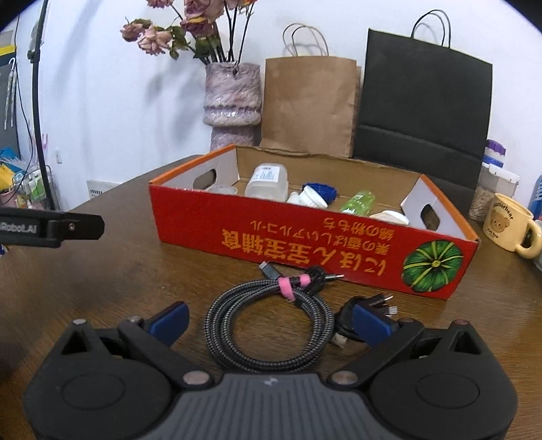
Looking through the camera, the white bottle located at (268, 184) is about 264 mm away.
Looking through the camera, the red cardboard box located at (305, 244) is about 216 mm away.
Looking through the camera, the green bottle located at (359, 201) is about 320 mm away.
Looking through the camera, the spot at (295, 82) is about 480 mm away.
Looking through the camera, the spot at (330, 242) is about 208 mm away.
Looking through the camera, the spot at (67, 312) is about 161 mm away.
